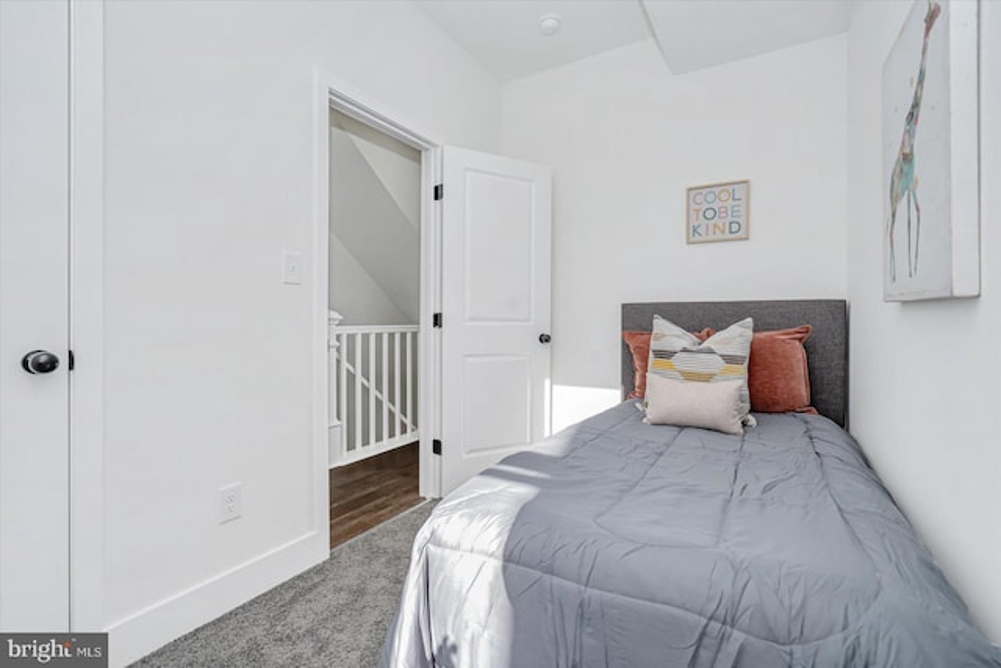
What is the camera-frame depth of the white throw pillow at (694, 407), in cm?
198.7
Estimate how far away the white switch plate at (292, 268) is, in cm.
200.6
